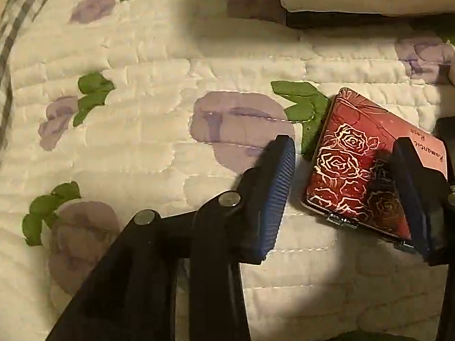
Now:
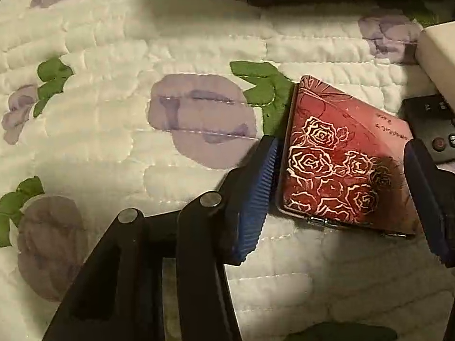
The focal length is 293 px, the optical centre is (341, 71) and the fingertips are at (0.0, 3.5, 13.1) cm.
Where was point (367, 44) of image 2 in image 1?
[403, 66]
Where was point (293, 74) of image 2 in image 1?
[332, 92]
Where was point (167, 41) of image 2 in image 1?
[209, 61]
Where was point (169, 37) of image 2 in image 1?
[211, 57]
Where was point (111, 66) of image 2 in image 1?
[154, 83]
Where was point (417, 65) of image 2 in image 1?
[451, 85]
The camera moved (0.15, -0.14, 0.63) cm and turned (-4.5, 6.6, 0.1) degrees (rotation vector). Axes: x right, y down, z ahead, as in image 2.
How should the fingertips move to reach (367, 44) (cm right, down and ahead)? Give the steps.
Match in image 1: (403, 66)
Lens distortion: small
Without the rotation = (403, 66) rotated by (4.5, -6.6, -0.1) degrees = (369, 43)
Shift in x = 369 - 367 = 2 px, too small to triangulate
Depth ≈ 16.8 cm
Right of the camera = (x - centre x) · depth / focal length = (367 - 341) · 16.8 / 293 = 1.5 cm
Down from the camera = (y - centre y) · depth / focal length = (44 - 71) · 16.8 / 293 = -1.5 cm
Offset = (right, down, depth) - fingertips = (1.5, -1.5, 16.8) - (0.0, 3.5, 13.1) = (1.5, -5.0, 3.7) cm
Would the fingertips close on that exact spot? no
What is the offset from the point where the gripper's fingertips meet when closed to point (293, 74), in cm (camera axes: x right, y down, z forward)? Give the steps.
Match in image 1: (332, 92)
Lens distortion: small
Without the rotation = (332, 92) rotated by (4.5, -6.6, -0.1) degrees = (298, 69)
Shift in x = 298 - 293 = 5 px, too small to triangulate
Depth ≈ 14.2 cm
Right of the camera = (x - centre x) · depth / focal length = (293 - 341) · 14.2 / 293 = -2.3 cm
Down from the camera = (y - centre y) · depth / focal length = (74 - 71) · 14.2 / 293 = 0.1 cm
Offset = (right, down, depth) - fingertips = (-2.3, 0.1, 14.2) - (0.0, 3.5, 13.1) = (-2.3, -3.4, 1.1) cm
Would the fingertips close on that exact spot? no
